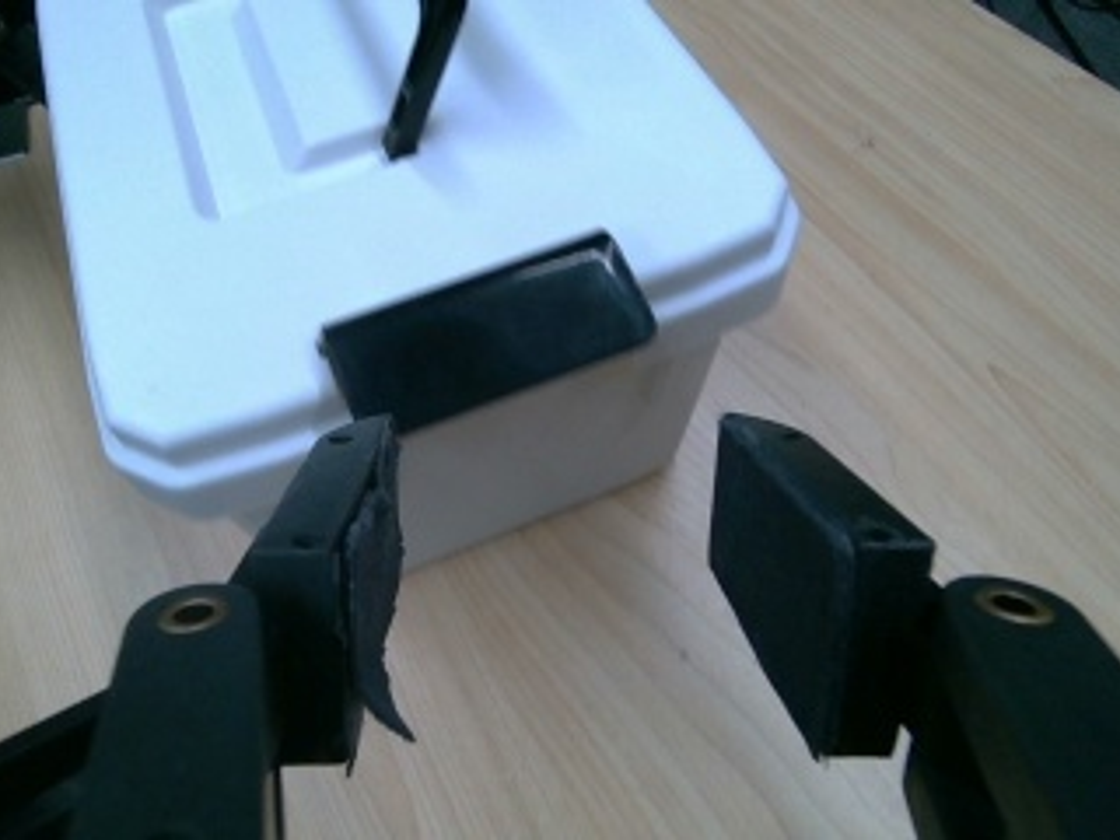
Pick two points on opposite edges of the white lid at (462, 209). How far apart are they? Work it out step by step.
Physical span ≈ 17.7 cm
Opposite edges: (71, 265), (775, 165)
Span in the image = √((775 - 71)² + (265 - 165)²) = 711 px
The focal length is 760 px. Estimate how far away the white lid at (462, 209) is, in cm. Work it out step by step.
Distance = focal length × physical span / span in the image = 760 × 17.7 / 711 = 18.9 cm
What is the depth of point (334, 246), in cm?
18.5
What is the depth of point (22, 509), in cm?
32.1
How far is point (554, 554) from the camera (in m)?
0.29
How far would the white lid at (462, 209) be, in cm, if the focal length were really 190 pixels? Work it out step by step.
Distance = focal length × physical span / span in the image = 190 × 17.7 / 711 = 4.7 cm
